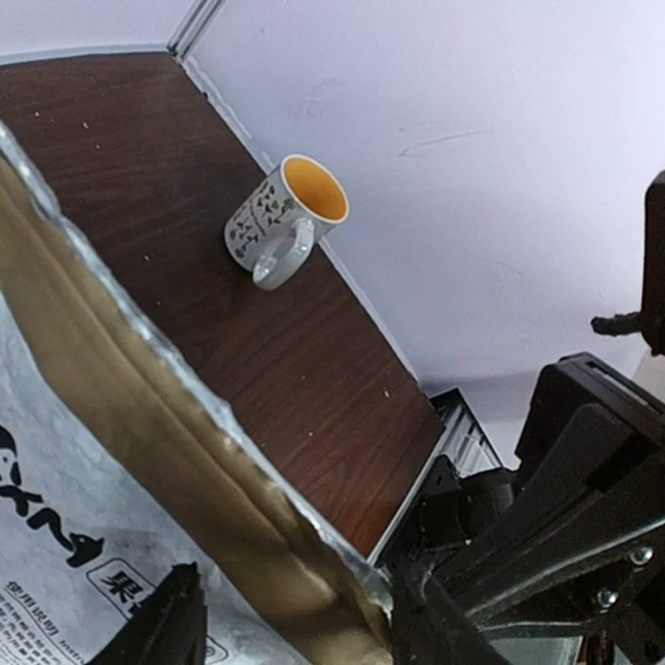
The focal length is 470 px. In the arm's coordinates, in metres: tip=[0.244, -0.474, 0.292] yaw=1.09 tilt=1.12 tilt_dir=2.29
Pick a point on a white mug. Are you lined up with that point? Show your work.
White mug: pixel (286, 193)
Spot straight below the gripper: (298, 588)
Error right in the image ≈ 0.097 m (measured in the arm's xy plane; from this camera angle, the point appears left of the landing spot)
Error up in the image ≈ 0.352 m
Image right, in the arm's axes = (cos(yaw), sin(yaw)) = (cos(1.09), sin(1.09)) = (0.462, 0.887)
Image up, in the arm's axes = (-sin(yaw), cos(yaw)) = (-0.887, 0.462)
Move = error right × image right + error up × image up = 0.097 × (0.462, 0.887) + 0.352 × (-0.887, 0.462) = (-0.267, 0.249) m
Target = tip + move = (0.244, -0.474) + (-0.267, 0.249) = (-0.023, -0.225) m
Distance to move = √((-0.267)² + 0.249²) = 0.365 m
Lined up (within 0.02 m)? 0.365 ≥ 0.02, so no
